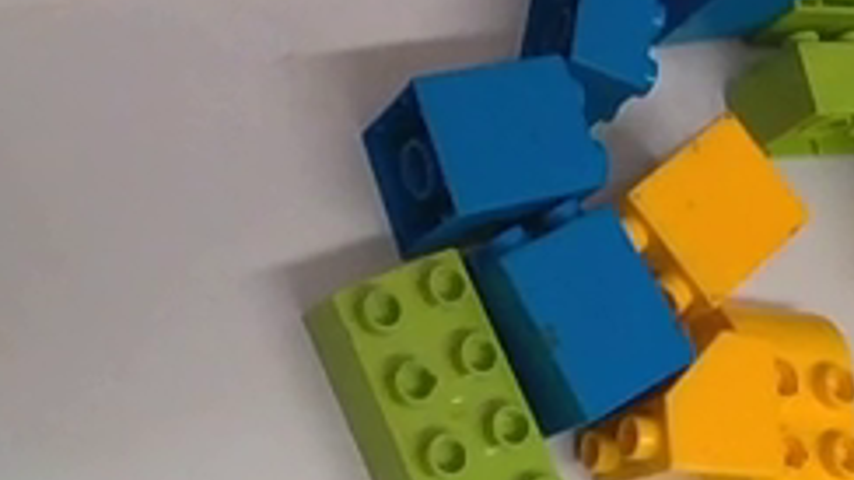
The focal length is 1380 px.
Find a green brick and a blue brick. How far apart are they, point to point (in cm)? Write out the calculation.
Green brick: at (435, 408), depth ≈ 28.0 cm
Blue brick: at (488, 145), depth ≈ 29.2 cm
Gap in the image plane ≈ 5.5 cm
Depth gap = 29.2 - 28.0 = 1.2 cm
Total distance = sqrt(gap in the image plane^2 + depth gap^2) = sqrt(5.5^2 + 1.2^2) = 5.6 cm
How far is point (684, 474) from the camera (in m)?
0.290
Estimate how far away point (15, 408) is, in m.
0.271
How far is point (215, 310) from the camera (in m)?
0.292
